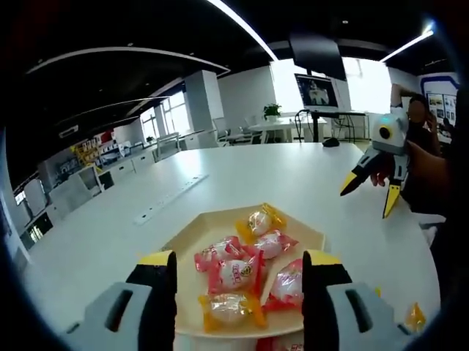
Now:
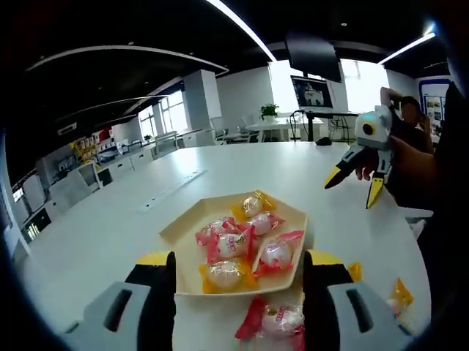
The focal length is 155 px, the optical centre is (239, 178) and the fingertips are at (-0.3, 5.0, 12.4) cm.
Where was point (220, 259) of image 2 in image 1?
[222, 291]
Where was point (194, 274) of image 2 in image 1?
[193, 303]
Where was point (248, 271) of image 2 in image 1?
[255, 306]
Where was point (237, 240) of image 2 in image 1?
[242, 270]
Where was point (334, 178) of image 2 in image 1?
[350, 184]
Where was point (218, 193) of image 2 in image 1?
[220, 204]
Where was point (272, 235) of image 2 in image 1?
[283, 259]
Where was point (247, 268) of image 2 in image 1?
[254, 302]
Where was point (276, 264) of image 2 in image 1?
[290, 300]
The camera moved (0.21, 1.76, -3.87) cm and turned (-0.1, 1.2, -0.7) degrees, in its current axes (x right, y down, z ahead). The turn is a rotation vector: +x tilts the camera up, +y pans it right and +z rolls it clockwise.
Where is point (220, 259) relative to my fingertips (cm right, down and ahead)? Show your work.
Match in image 1: (222, 291)
Lens distortion: too large to triangulate
Estimated depth ≈ 16.4 cm
Right of the camera ≈ -2.3 cm
Down from the camera ≈ 9.7 cm
From the fingertips = (right, down, depth) - fingertips = (-2.3, 9.7, 16.4) - (-0.3, 5.0, 12.4) = (-2.0, 4.7, 4.0) cm
Between the fingers? no
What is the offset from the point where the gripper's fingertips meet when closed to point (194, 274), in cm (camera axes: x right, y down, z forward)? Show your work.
Match in image 1: (193, 303)
Lens distortion: too large to triangulate
Estimated depth ≈ 16.1 cm
Right of the camera ≈ -5.6 cm
Down from the camera ≈ 12.1 cm
From the fingertips = (right, down, depth) - fingertips = (-5.6, 12.1, 16.1) - (-0.3, 5.0, 12.4) = (-5.3, 7.1, 3.7) cm
Between the fingers? no
